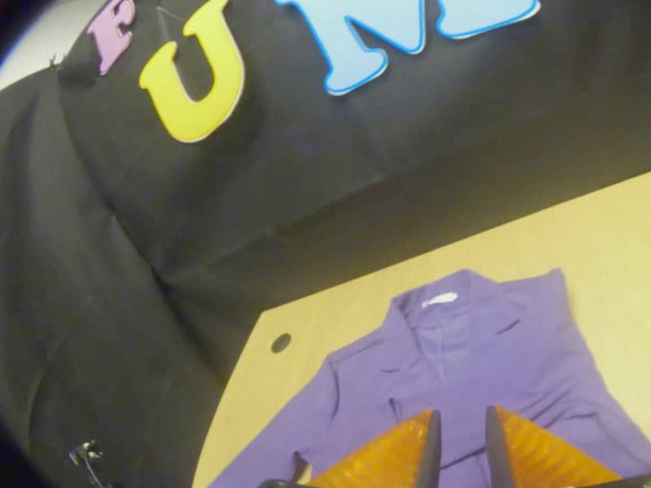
Given 60 cm, is pixel (x=447, y=7) nearer the camera than that?

yes

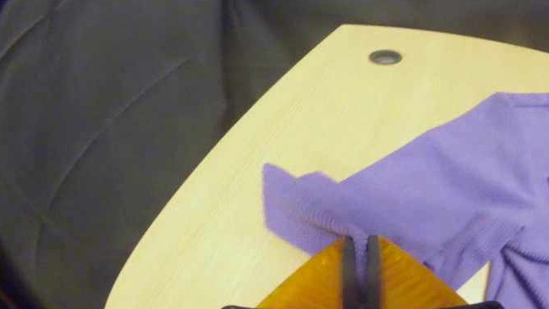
Given 50 cm, is pixel (x=187, y=235) nearer the camera than that?

yes

